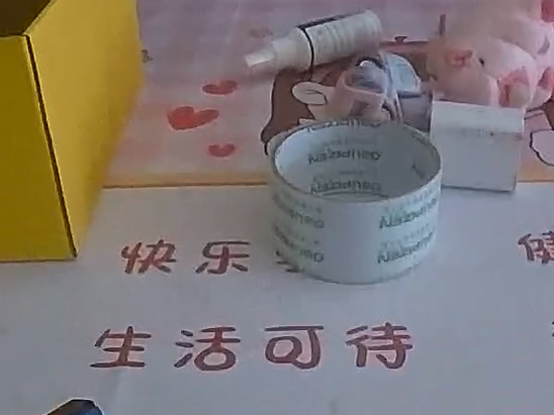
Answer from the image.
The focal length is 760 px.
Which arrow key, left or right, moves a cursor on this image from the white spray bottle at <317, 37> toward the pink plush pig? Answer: Right.
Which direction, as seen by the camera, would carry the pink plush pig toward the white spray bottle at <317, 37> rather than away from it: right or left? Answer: Left.
